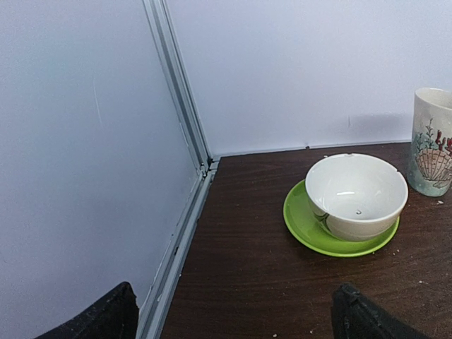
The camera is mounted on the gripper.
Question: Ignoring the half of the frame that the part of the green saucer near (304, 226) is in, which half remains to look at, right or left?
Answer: left

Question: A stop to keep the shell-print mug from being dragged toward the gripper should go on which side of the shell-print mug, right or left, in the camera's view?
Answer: left

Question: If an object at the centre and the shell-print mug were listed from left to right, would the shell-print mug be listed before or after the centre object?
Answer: after

